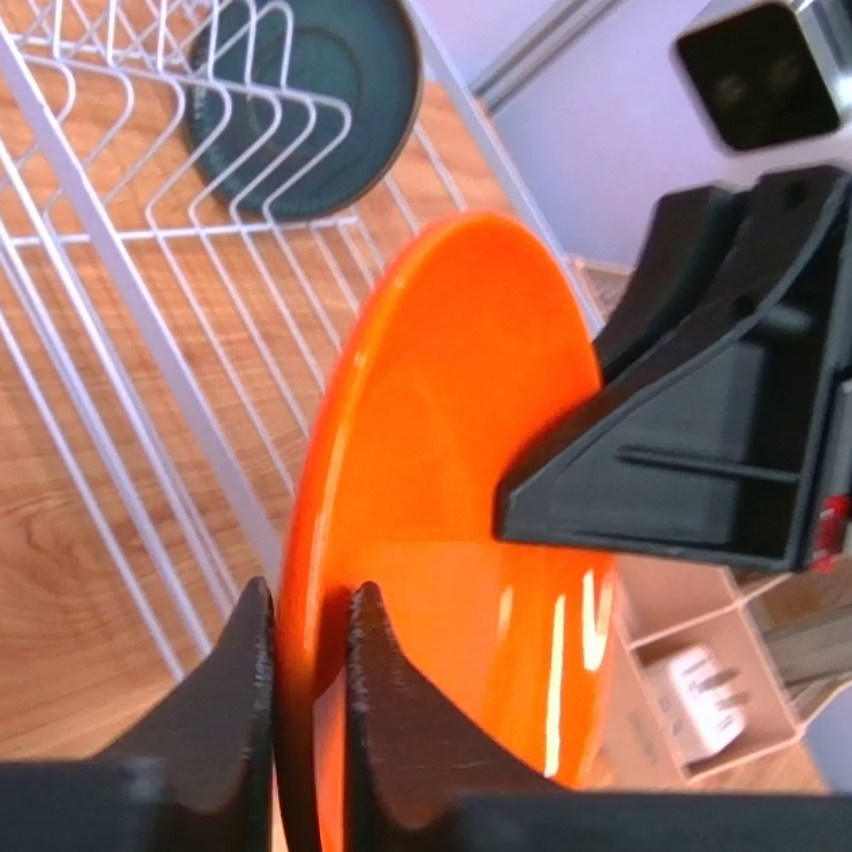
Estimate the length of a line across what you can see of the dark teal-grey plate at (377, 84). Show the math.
Actual size ≈ 13.2 cm
Opposite edges: (184, 112), (415, 112)
Size in the image = 415 - 184 = 231 px
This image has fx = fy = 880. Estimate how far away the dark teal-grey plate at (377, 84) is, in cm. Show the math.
Distance from the camera = focal length × actual size / size in the image = 880 × 13.2 / 231 = 50.3 cm
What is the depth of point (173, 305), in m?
0.439
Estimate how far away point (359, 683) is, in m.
0.099
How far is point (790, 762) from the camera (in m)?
0.689
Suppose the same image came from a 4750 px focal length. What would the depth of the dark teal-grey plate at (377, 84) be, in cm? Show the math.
Distance from the camera = focal length × actual size / size in the image = 4750 × 13.2 / 231 = 271.4 cm
